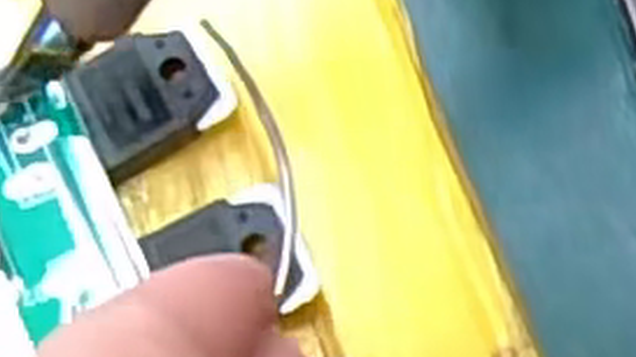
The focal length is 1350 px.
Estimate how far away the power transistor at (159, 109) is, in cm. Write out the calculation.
Edge pixels: (93, 146), (213, 73)
Physical size: about 1.8 cm
Size in pixels = sqrt((213 - 93)^2 + (146 - 73)^2) = 140 px
Depth = focal length * physical size / size in pixels = 1350 * 1.8 / 140 = 17.4 cm
